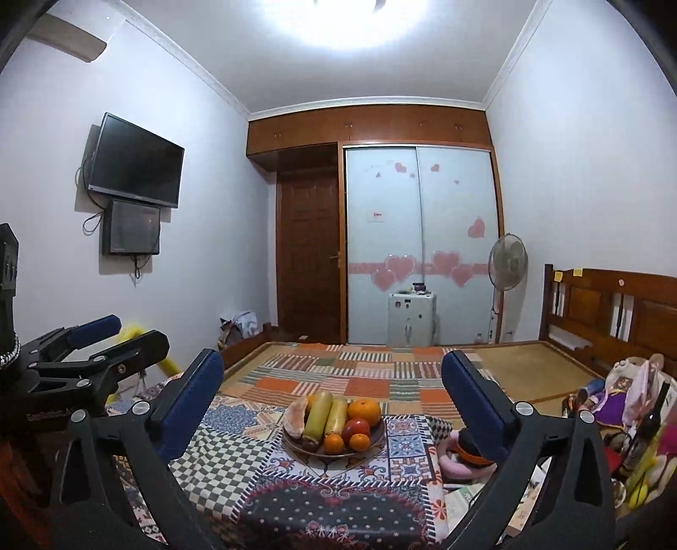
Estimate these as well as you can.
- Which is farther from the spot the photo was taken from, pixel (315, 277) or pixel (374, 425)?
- Pixel (315, 277) is farther.
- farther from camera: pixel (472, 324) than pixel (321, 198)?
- No
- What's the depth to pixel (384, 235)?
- 2.32m from the camera.
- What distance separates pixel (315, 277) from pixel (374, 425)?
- It comes to 2.67m.
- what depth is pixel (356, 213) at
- About 2.36m from the camera.
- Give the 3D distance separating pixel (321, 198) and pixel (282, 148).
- roughly 0.80m
